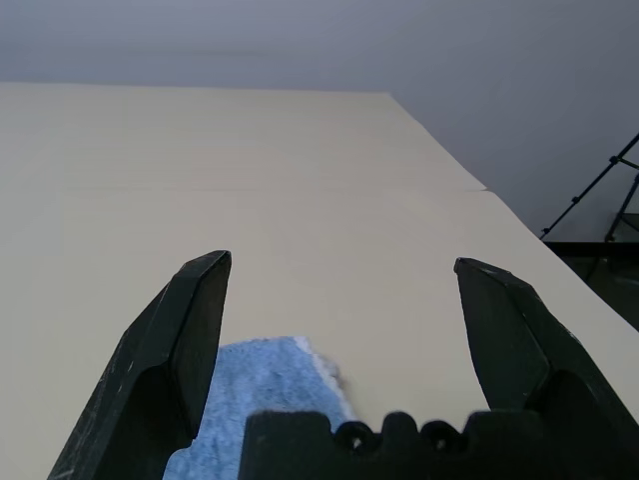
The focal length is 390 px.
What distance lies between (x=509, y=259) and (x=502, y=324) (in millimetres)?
275

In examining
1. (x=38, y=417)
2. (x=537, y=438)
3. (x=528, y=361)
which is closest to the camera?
(x=537, y=438)

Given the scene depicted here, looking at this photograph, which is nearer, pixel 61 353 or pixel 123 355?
pixel 123 355

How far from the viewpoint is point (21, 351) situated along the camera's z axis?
9.91 inches

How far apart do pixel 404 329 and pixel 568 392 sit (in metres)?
0.196

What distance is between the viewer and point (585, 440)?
0.231 feet

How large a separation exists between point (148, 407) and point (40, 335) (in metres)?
0.251

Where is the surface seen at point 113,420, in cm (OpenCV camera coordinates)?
(-3.1, 2.8, 6.1)

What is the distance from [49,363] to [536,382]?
272 mm

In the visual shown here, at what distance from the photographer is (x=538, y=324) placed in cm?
8.5

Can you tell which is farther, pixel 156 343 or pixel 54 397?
pixel 54 397

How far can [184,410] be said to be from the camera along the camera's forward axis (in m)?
0.080

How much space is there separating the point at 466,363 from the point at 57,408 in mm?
240

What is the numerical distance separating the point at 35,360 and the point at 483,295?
10.64 inches

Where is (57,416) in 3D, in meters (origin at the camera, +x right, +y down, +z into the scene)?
(-0.140, 0.096, 0.212)

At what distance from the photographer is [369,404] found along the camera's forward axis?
0.220 metres

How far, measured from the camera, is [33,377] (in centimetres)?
23.5

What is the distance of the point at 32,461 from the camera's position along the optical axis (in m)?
0.192

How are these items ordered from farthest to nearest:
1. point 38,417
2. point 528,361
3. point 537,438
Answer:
1. point 38,417
2. point 528,361
3. point 537,438

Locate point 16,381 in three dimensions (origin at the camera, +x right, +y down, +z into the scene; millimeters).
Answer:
(-178, 85, 233)

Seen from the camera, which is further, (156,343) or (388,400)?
(388,400)

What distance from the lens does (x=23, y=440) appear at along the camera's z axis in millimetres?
201

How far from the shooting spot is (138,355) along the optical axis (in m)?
0.072
